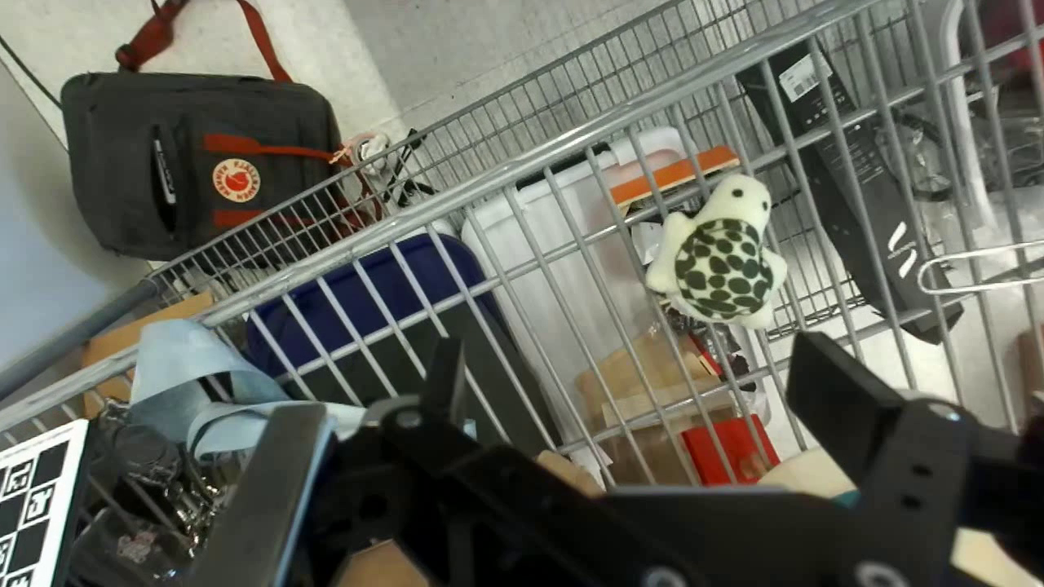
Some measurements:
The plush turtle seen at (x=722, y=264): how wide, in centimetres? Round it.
6
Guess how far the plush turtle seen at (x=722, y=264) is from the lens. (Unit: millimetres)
247
